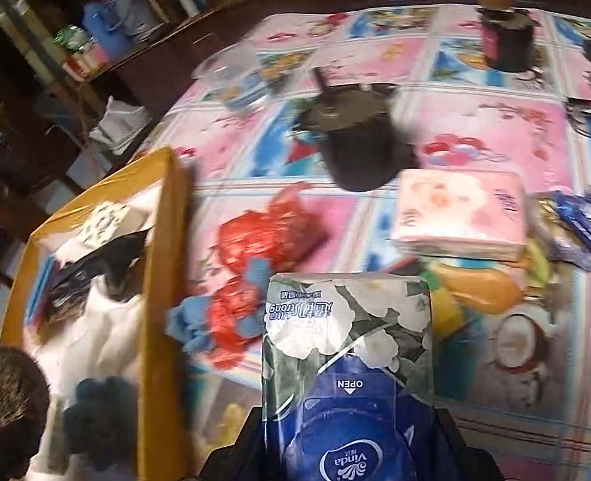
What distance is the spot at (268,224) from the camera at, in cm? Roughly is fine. 24 centimetres.
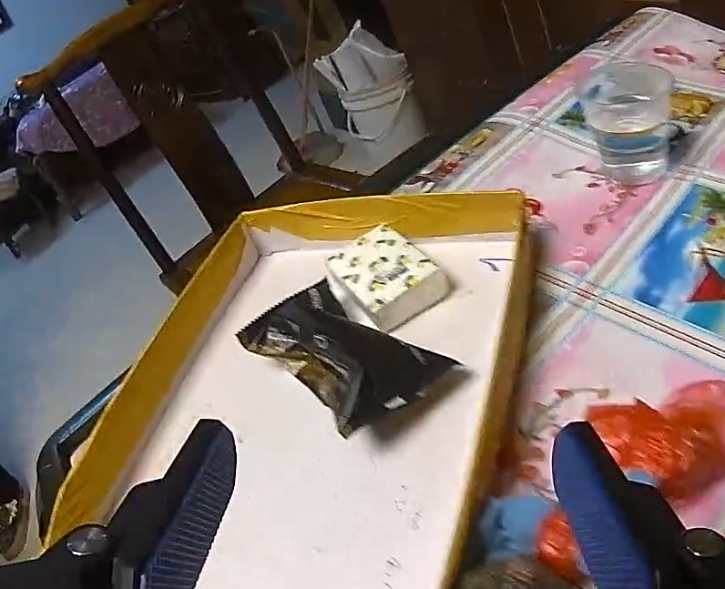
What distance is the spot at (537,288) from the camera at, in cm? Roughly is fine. 35 centimetres.
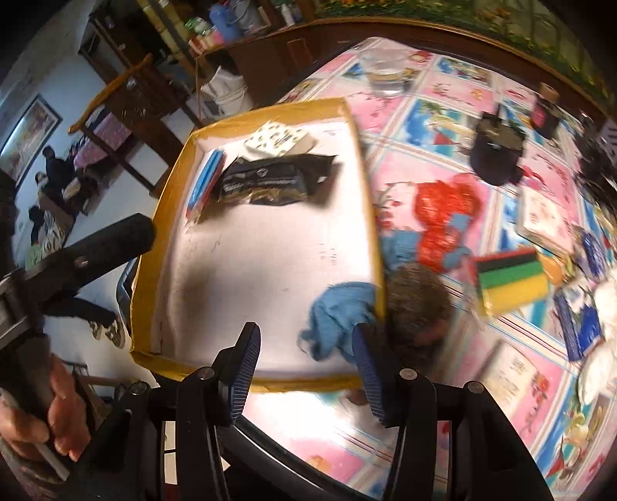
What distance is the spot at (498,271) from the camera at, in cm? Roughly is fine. 15 centimetres.
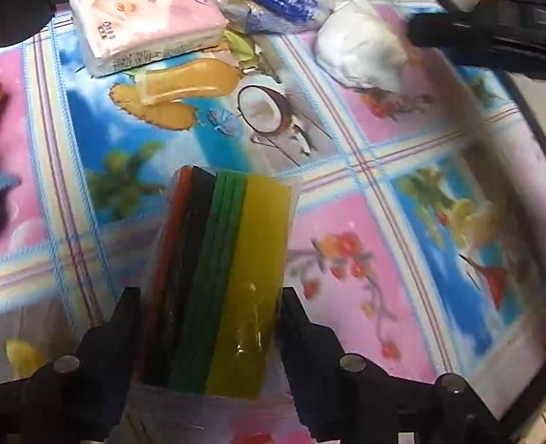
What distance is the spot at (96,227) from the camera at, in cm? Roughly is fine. 13 centimetres.
